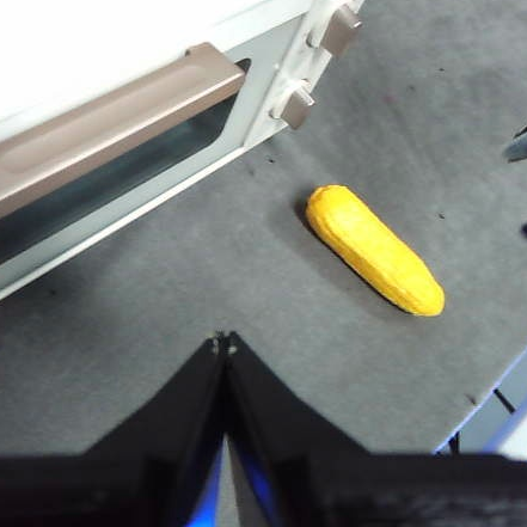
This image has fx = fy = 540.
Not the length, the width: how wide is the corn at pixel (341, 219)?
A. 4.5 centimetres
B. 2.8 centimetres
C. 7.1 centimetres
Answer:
A
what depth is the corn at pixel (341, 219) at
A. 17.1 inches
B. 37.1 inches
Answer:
A
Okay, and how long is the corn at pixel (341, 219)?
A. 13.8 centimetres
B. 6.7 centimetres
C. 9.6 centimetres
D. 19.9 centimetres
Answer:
A
